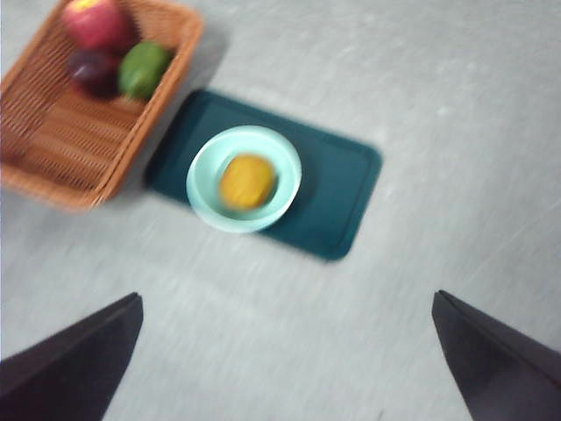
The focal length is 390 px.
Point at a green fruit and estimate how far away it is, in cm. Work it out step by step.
Location: (142, 69)
Edges: (126, 96), (156, 43)
Apparent size = √((156 − 126)² + (96 − 43)²) = 61 px
True size ≈ 7.4 cm
Distance from the camera = focal length × true size ÷ apparent size = 390 × 7.4 ÷ 61 = 47.3 cm
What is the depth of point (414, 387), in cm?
41.2
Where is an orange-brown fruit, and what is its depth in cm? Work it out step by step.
Location: (246, 181)
Edges: (237, 210), (256, 156)
Apparent size = √((256 − 237)² + (210 − 156)²) = 57 px
True size ≈ 6.6 cm
Distance from the camera = focal length × true size ÷ apparent size = 390 × 6.6 ÷ 57 = 45.2 cm
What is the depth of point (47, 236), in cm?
47.4
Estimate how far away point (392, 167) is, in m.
0.494
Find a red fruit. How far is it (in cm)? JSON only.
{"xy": [92, 21], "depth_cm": 48.4}
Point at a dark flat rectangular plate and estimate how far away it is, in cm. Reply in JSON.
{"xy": [337, 188], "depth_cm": 48.3}
